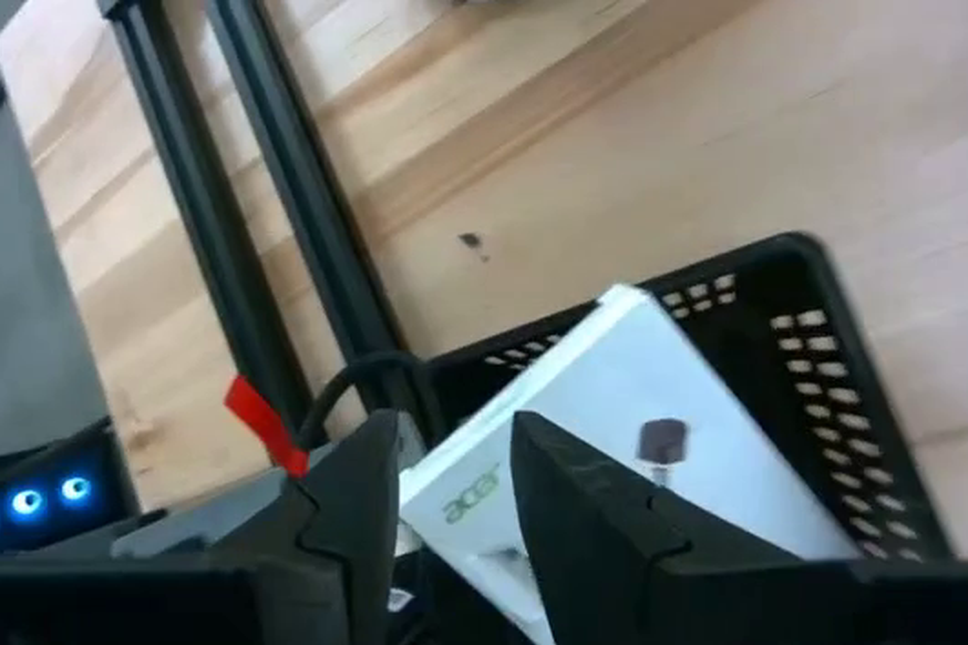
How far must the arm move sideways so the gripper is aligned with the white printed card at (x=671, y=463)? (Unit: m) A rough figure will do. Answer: 0.07 m right
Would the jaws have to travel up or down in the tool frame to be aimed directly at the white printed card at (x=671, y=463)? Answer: down
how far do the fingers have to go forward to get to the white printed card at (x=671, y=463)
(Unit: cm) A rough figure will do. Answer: about 6 cm
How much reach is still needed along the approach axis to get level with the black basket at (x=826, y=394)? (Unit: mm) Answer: about 73 mm
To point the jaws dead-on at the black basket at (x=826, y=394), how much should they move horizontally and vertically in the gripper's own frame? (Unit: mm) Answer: 126 mm right; 27 mm down
